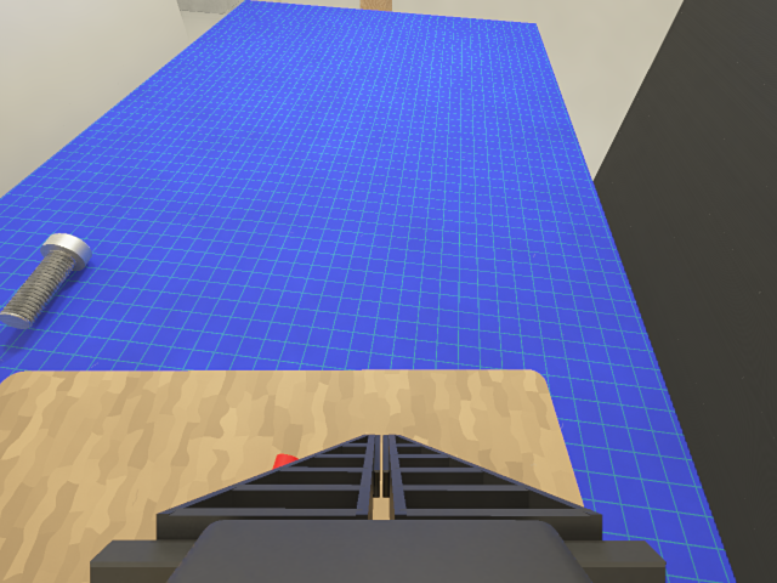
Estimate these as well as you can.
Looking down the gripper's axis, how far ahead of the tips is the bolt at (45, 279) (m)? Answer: About 0.173 m.
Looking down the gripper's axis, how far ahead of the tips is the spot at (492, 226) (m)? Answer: About 0.259 m.
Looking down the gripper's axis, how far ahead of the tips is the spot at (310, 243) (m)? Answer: About 0.236 m.
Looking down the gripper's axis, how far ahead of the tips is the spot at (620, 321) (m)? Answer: About 0.187 m.
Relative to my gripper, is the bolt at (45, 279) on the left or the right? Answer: Left, judging by the image.
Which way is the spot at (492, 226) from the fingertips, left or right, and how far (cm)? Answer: I'd say 10.8 cm right.
